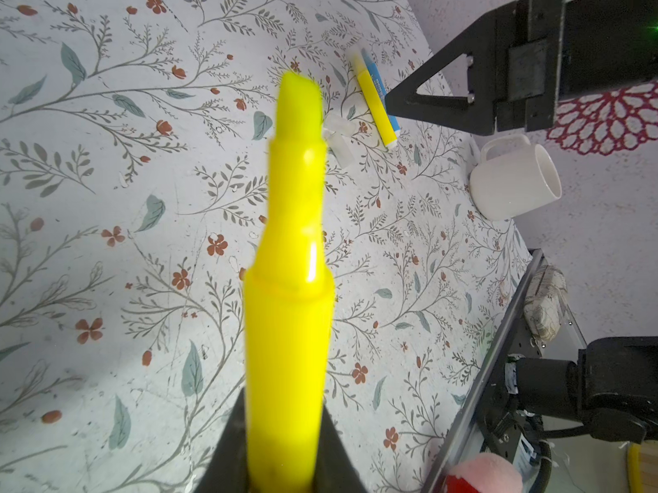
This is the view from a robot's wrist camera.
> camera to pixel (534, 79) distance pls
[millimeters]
180 mm or so.
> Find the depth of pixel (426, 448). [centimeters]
7.2 cm, roughly.
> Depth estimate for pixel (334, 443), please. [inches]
It's about 2.4 in away.
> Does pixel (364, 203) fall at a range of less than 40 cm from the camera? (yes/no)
yes
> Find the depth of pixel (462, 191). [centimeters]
I'd say 46.3 cm.
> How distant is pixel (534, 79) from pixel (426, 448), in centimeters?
Roughly 19.8 cm.
